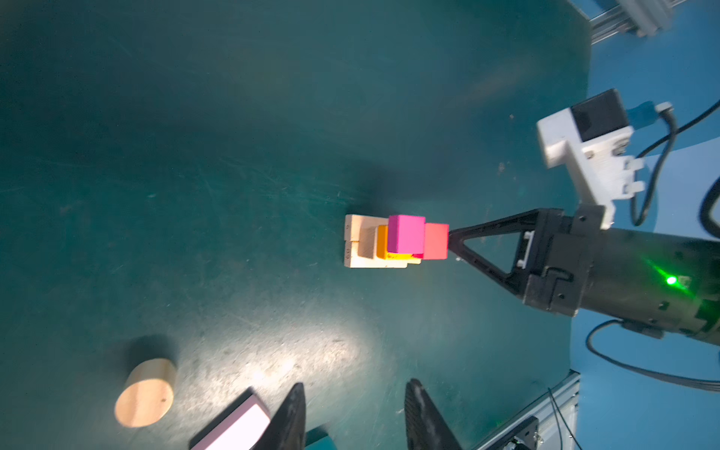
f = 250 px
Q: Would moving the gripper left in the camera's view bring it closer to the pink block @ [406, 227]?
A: No.
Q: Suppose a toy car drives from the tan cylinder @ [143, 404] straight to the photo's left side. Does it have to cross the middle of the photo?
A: No.
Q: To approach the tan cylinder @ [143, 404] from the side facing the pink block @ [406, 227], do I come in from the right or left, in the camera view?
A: Right.
